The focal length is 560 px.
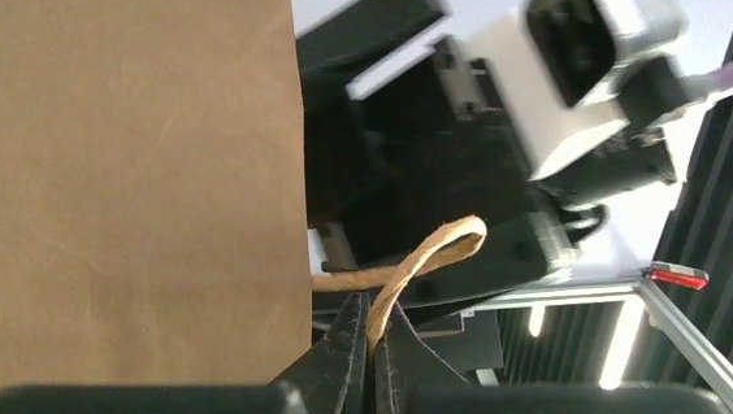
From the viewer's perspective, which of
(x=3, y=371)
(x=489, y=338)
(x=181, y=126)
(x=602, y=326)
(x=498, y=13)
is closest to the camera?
(x=3, y=371)

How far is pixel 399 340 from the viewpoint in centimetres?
10.3

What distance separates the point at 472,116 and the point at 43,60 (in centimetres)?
13.2

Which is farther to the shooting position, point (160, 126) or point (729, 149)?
point (729, 149)

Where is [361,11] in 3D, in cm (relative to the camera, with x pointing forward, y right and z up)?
(19.9, -0.1, 6.9)

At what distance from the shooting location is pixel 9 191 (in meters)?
0.122

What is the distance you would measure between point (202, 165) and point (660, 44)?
13.3 centimetres

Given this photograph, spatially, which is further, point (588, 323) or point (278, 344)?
point (588, 323)

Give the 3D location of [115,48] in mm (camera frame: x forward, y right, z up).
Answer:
(135, -60, 38)

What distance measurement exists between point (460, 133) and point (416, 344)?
0.116 metres

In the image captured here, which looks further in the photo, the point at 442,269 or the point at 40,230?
the point at 442,269

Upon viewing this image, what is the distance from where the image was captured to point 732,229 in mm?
2344

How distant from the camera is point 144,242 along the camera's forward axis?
0.134 meters

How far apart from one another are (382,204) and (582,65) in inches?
3.40

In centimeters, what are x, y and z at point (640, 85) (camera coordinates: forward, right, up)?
(17.0, 8.4, 3.8)

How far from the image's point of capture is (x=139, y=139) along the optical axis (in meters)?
0.135

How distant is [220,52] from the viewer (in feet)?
0.482

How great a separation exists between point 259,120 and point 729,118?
2693 mm

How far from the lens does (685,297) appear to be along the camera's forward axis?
2641mm

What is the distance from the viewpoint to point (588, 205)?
25.9 cm

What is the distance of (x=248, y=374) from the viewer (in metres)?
0.143

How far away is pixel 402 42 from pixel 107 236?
0.118 meters

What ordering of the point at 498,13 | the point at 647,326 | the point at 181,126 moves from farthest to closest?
1. the point at 647,326
2. the point at 498,13
3. the point at 181,126
